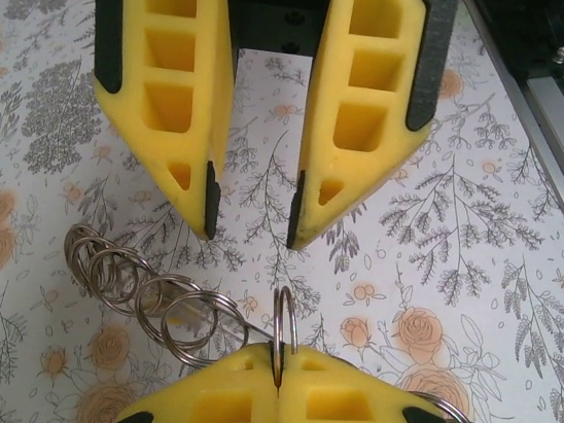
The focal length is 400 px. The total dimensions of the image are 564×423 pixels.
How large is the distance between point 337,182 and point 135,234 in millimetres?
251

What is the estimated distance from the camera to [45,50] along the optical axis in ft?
1.451

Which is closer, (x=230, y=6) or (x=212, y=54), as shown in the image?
(x=212, y=54)

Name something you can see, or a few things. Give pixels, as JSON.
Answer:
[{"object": "keyring", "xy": [285, 319]}]

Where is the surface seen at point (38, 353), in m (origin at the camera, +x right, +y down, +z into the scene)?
(-0.165, 0.096, 0.262)

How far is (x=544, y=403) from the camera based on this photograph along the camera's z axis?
0.221 metres

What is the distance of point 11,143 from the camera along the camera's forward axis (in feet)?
1.216

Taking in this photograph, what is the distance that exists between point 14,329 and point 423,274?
284 millimetres

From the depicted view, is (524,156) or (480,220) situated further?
(524,156)

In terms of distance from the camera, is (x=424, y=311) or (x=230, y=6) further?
(x=424, y=311)

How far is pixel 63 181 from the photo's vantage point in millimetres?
339

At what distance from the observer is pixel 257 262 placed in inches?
11.09

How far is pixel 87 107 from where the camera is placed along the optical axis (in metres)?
0.385

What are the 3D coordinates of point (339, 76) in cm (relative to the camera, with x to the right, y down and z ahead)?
(1.2, -2.8, 8.5)

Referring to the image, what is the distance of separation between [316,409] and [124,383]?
21.7cm

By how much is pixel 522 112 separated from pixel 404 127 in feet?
0.990

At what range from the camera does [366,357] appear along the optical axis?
24.2 centimetres

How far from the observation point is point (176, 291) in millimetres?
268
